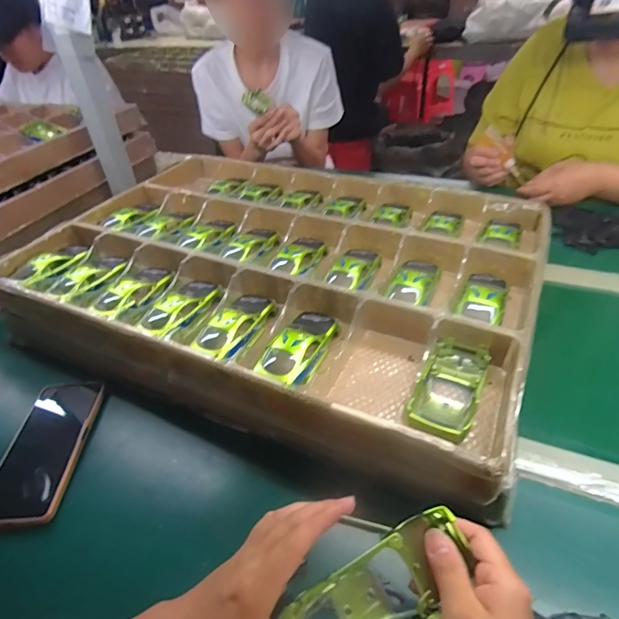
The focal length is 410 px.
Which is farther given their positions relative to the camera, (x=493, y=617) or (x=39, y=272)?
(x=39, y=272)

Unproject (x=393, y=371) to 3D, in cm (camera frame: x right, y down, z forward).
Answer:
(8.7, 6.5, 43.1)

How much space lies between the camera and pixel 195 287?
51.8cm

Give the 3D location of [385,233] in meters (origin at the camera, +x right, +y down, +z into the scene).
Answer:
(0.109, -0.109, 0.602)

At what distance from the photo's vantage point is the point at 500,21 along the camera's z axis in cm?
170.9

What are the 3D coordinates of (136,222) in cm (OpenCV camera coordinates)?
(-27.9, -13.9, 66.6)

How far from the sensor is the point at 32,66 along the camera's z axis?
1.276 meters

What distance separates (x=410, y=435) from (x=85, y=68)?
80.9 cm

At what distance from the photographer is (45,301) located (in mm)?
484

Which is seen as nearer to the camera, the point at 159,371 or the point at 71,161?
the point at 159,371

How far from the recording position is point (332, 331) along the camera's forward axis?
0.456 meters

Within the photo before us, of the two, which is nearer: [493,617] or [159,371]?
[493,617]

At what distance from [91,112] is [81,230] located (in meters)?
0.287

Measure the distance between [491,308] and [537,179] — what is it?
48.9 cm

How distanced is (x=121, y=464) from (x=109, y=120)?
658 mm

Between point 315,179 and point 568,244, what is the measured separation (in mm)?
446

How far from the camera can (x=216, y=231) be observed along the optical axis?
63.9 cm

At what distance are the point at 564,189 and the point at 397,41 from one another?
4.128 feet

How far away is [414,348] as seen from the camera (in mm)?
453

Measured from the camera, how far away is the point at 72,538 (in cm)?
37.8

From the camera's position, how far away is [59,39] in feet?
2.225

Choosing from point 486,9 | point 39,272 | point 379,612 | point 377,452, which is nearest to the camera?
point 379,612

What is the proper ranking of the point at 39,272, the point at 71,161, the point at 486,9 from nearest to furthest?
the point at 39,272 < the point at 71,161 < the point at 486,9
